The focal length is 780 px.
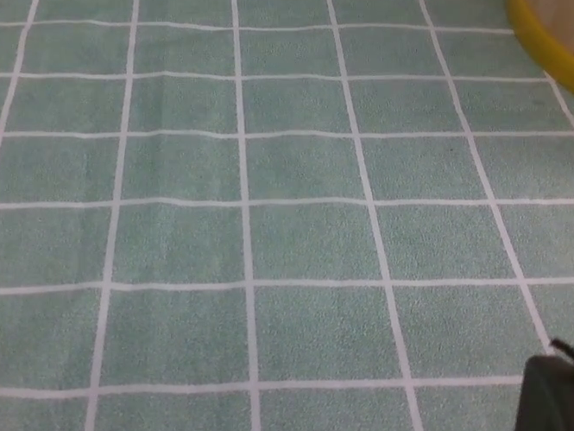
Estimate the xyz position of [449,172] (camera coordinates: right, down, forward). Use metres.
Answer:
(0.066, -0.018, 0.321)

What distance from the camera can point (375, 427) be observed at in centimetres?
23.4

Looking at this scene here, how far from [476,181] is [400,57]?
0.090m

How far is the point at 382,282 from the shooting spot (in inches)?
10.83

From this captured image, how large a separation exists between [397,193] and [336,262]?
1.83 inches

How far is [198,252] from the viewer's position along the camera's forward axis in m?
0.278

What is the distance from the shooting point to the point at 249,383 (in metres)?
0.241

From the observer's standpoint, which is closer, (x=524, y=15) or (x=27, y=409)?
(x=27, y=409)

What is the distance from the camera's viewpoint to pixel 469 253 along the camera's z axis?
28.9cm

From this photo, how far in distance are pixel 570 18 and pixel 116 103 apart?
8.09 inches

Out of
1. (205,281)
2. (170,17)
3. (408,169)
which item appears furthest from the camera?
(170,17)

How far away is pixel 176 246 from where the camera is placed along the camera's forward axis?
0.917 ft

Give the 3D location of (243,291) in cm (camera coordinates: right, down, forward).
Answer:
(-1.5, 2.6, 26.7)

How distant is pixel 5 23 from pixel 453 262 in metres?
0.240

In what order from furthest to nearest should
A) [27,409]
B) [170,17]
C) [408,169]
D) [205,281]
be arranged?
[170,17] → [408,169] → [205,281] → [27,409]

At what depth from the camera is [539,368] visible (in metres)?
0.110

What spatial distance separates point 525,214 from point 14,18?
25.4cm

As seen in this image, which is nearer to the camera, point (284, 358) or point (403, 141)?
point (284, 358)

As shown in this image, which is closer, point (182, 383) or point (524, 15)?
point (182, 383)

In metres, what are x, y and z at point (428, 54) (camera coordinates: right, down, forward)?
(0.069, -0.078, 0.382)

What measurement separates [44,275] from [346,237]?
0.356 feet

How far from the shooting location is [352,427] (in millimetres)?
234

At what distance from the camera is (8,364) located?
24.0 centimetres
